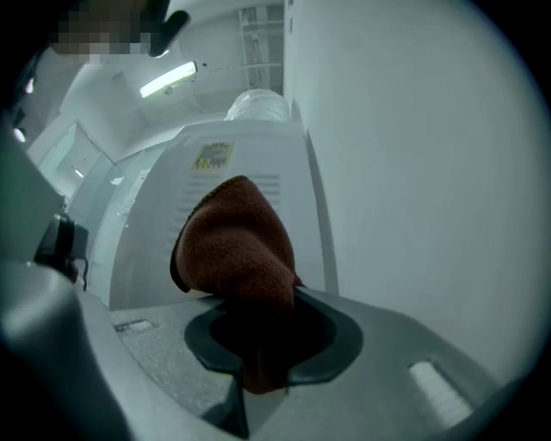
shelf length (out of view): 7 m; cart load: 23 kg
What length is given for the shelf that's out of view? 7 m
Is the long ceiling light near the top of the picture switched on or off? The ceiling light is switched on.
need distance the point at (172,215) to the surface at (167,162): about 11.2 cm
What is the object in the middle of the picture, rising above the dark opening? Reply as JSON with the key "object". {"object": "brown cloth"}
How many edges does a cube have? A cube has twelve edges.
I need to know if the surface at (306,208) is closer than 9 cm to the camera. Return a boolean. false
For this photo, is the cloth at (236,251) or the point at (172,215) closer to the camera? the cloth
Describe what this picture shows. A wide-angle view shows a reddish-brown cloth sticking up from a dark opening in a grey gripper, with a large white vented cabinet, a plain wall and a lit ceiling behind it.
